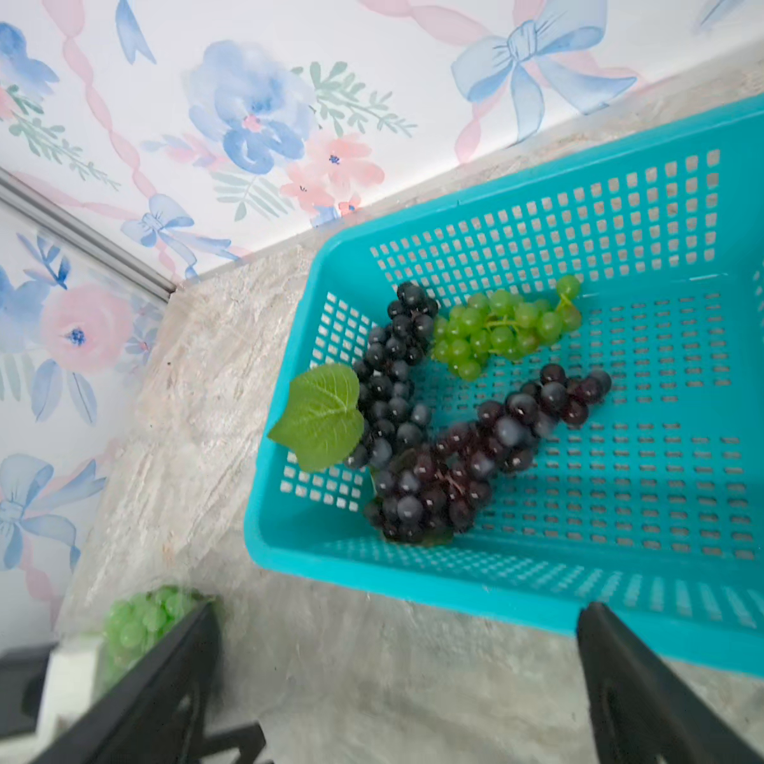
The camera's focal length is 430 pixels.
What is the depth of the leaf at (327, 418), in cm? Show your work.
Physical span: about 5.7 cm
Endpoints: (288, 401), (362, 433)
Apparent span = sqrt((362 - 288)^2 + (433 - 401)^2) = 81 px
Depth = focal length * physical span / apparent span = 430 * 5.7 / 81 = 30.3 cm
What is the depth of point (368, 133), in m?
0.47
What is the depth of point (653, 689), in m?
0.07
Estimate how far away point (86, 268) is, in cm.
68.5
